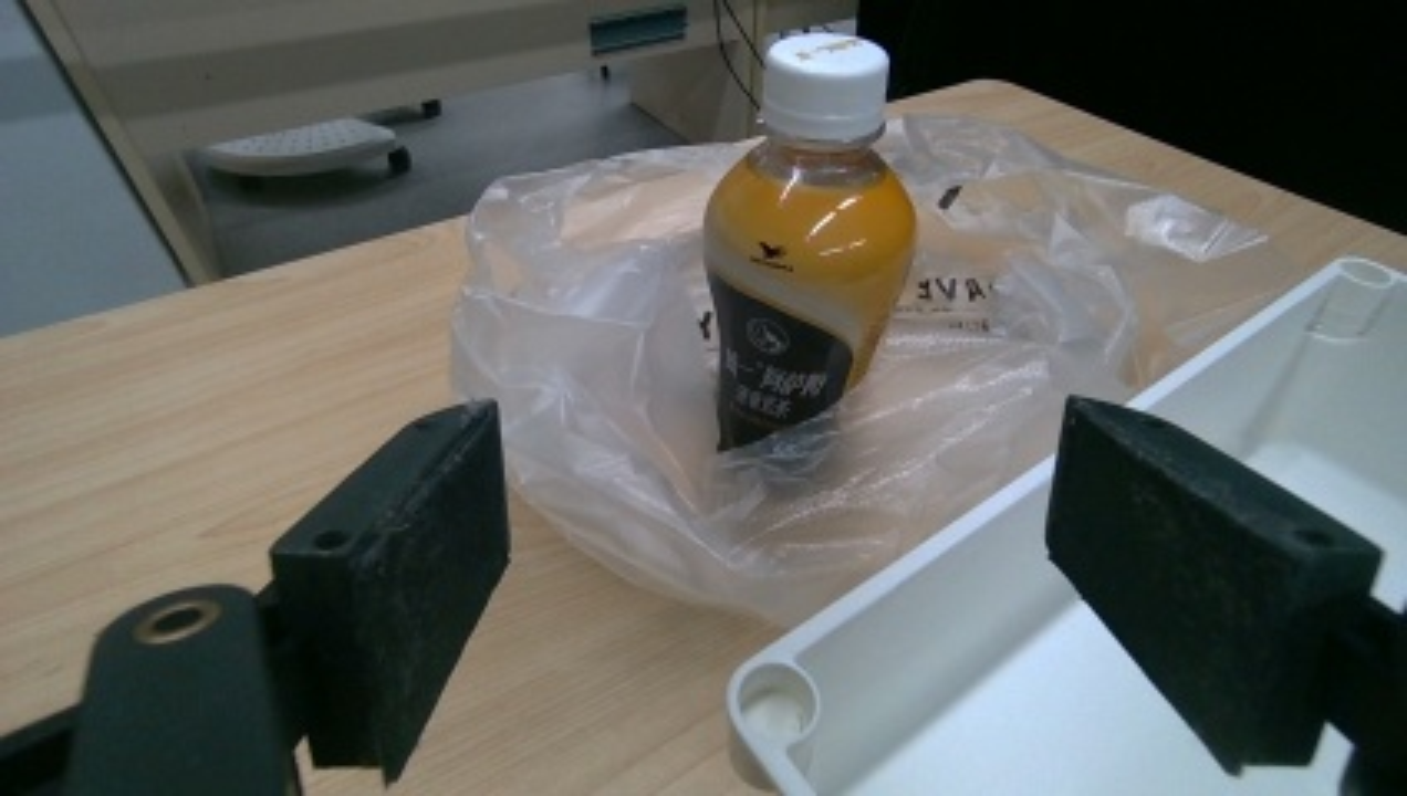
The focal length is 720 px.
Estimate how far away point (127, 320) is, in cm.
36.3
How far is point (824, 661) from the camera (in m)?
0.160
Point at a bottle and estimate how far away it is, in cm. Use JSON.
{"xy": [804, 233], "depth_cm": 17.9}
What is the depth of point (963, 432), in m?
0.185
